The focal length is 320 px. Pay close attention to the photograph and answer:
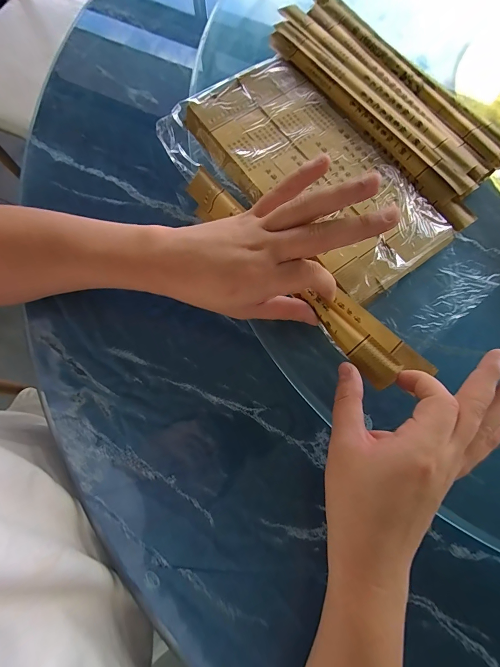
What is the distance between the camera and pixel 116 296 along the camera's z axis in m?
0.335

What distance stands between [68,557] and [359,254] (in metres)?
0.348

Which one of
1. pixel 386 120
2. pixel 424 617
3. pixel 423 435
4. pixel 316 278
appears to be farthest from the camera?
pixel 386 120

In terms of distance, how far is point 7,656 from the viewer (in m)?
0.195

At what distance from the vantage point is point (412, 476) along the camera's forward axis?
19.4 centimetres

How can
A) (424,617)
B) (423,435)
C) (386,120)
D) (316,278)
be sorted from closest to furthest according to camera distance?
(423,435) → (316,278) → (424,617) → (386,120)

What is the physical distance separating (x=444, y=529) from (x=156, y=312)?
34.1cm

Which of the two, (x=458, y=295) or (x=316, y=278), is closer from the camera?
(x=316, y=278)

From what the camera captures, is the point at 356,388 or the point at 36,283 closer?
the point at 356,388

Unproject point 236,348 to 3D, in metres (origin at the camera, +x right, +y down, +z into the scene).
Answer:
(-0.014, 0.016, 0.327)

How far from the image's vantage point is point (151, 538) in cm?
28.4

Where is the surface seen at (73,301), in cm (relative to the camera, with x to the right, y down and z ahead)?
(-18.3, -3.3, 33.3)

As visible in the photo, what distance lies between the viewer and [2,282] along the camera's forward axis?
0.292m

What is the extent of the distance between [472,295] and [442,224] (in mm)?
73

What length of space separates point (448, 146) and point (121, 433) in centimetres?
41.2

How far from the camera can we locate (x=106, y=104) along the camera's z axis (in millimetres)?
395

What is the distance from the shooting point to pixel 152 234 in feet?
0.842

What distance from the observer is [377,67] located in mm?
329

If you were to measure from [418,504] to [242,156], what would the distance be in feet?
1.055

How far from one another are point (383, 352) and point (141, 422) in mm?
228

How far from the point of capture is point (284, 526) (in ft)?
0.941

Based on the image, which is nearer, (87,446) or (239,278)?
(239,278)

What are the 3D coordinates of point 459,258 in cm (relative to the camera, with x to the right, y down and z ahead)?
(19.9, -7.1, 30.3)
